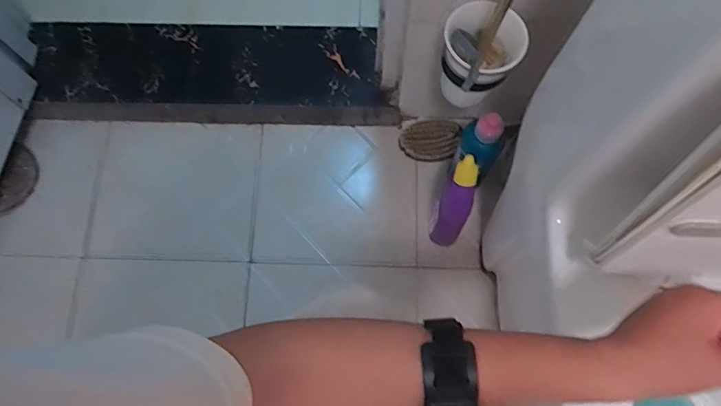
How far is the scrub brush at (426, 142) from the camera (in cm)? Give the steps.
Edge pixels: (397, 140), (459, 140)
Real size across the line of sight ≈ 11.2 cm
Apparent size = 459 - 397 = 62 px
Focal length ≈ 500 px
Distance from the camera = focal length · real size / apparent size = 500 · 11.2 / 62 = 90.3 cm
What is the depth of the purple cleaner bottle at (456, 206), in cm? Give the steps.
Edge pixels: (472, 154), (441, 246)
Real size across the line of sight ≈ 15.3 cm
Apparent size = √((472 - 441)² + (246 - 154)²) = 97 px
Distance from the camera = focal length · real size / apparent size = 500 · 15.3 / 97 = 78.9 cm
